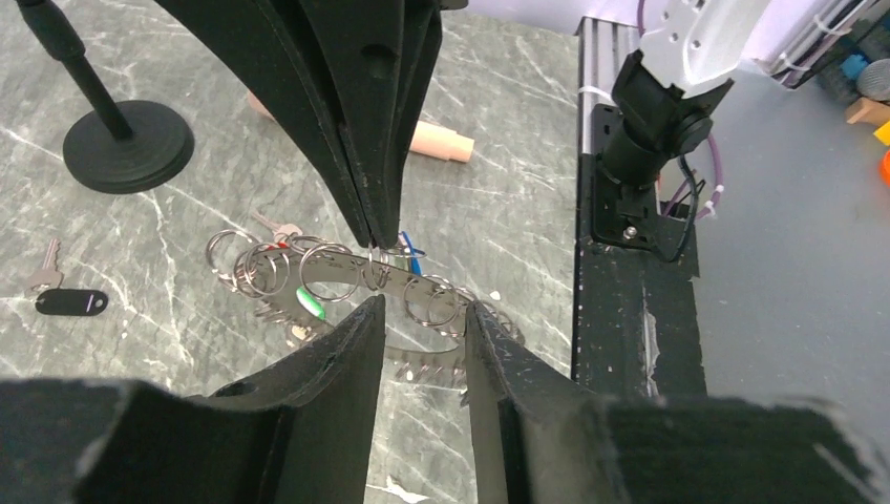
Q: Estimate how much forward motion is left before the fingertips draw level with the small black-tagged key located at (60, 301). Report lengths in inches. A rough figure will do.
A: 4 inches
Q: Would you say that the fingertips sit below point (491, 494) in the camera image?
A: No
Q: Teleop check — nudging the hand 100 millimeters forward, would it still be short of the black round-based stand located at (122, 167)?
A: Yes
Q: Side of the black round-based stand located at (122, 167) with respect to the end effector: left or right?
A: Left
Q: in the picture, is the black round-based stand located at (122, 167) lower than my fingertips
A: No
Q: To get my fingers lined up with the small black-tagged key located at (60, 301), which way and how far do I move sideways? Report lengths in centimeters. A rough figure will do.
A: Left 30 centimeters
